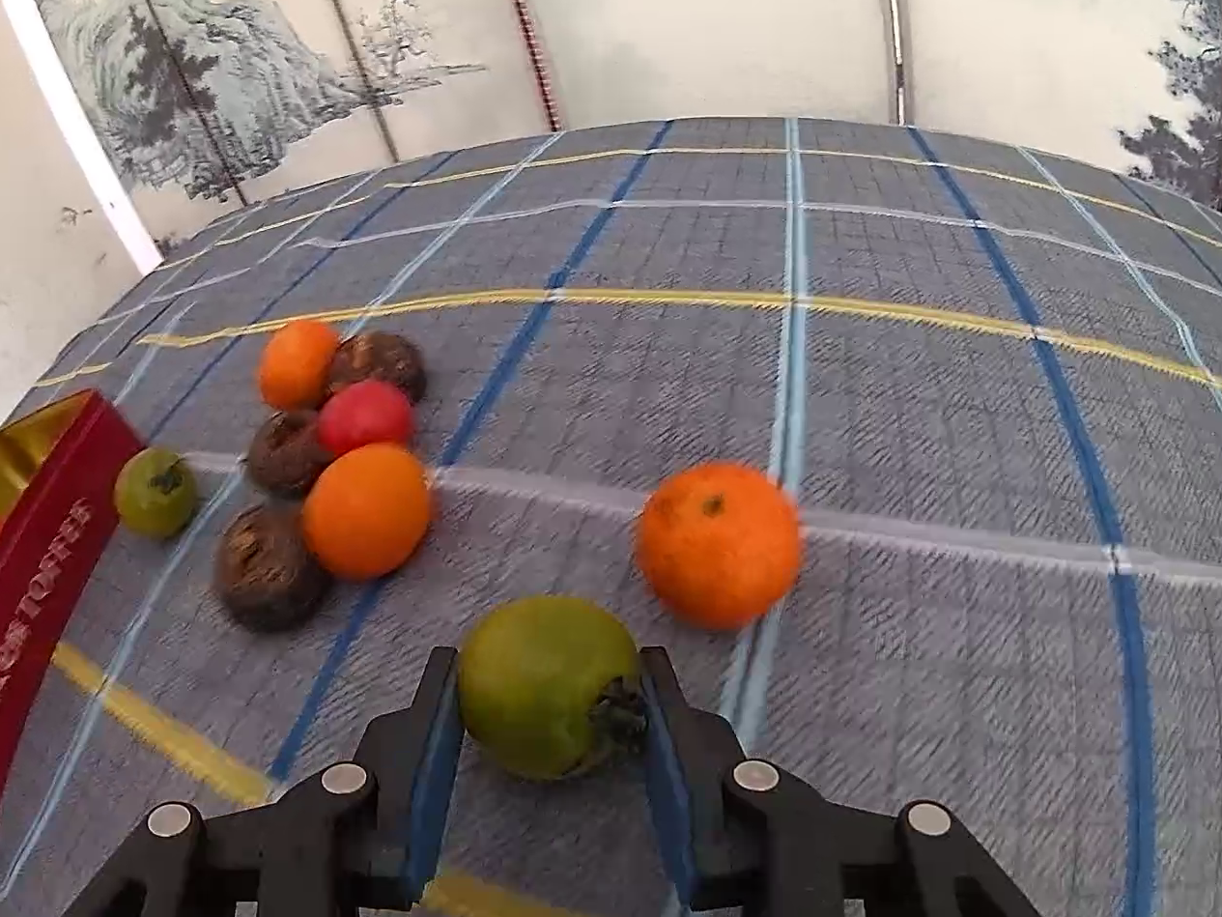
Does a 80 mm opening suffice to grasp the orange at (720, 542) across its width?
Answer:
yes
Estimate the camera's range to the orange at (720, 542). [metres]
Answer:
Maybe 0.118 m.
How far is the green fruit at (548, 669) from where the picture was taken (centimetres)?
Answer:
Its depth is about 10.1 cm.
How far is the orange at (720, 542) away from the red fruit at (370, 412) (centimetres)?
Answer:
~12.1 cm
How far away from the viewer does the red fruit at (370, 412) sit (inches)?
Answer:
Its depth is about 7.3 in.
